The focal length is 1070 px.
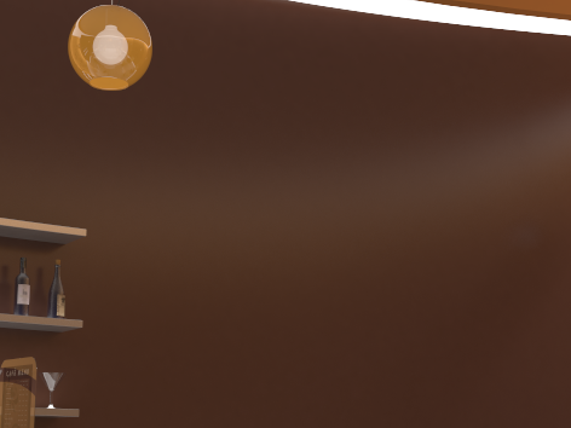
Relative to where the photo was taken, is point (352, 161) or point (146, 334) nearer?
point (146, 334)

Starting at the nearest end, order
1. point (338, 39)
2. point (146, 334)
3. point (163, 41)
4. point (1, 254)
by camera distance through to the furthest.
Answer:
point (1, 254) → point (146, 334) → point (163, 41) → point (338, 39)

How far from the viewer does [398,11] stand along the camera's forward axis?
663cm

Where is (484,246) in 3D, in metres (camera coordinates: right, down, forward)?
(1.17, 0.19, 6.36)

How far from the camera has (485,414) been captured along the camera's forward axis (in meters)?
6.15

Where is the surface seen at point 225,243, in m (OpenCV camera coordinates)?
(-0.33, 0.16, 5.81)

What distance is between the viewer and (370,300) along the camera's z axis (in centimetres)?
608

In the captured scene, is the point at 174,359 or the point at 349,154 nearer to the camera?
the point at 174,359

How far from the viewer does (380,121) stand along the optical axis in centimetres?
633

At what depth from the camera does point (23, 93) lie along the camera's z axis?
212 inches

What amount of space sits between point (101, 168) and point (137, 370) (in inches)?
41.8

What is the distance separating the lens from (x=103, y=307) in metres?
5.40

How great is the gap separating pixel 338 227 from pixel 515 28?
187 cm

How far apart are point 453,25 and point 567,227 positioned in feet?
4.59

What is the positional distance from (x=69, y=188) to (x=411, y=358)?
84.8 inches

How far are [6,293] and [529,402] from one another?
305 centimetres

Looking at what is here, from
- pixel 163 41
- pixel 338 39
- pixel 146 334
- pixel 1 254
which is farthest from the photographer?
pixel 338 39

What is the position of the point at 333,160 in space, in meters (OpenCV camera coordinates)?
(0.27, -0.31, 6.17)

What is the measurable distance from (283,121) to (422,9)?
1206 mm

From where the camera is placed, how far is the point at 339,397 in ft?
19.3

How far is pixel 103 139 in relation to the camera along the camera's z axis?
558cm

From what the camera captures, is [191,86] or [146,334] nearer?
[146,334]

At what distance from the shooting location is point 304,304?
593cm
